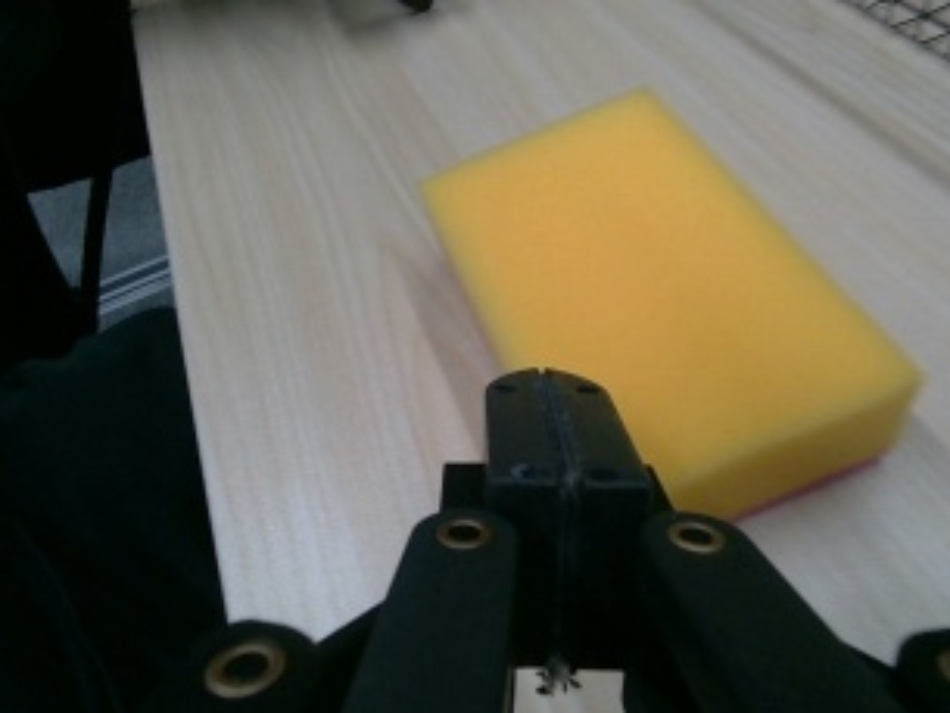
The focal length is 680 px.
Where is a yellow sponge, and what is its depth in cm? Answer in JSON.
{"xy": [646, 288], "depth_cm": 15.0}
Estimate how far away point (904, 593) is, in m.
0.133
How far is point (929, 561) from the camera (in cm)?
13.5
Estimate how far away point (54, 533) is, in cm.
26.0
